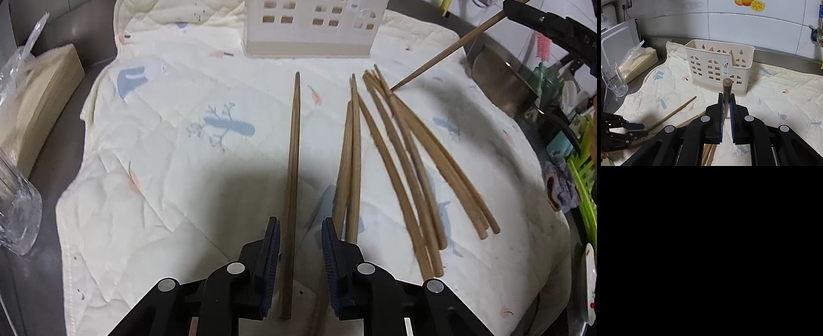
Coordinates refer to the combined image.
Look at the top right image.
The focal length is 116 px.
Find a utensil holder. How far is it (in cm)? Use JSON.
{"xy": [719, 64], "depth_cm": 30.3}
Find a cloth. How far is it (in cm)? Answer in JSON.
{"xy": [781, 90], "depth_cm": 35.9}
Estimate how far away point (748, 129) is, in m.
0.067
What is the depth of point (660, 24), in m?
0.500
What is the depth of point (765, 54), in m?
0.371
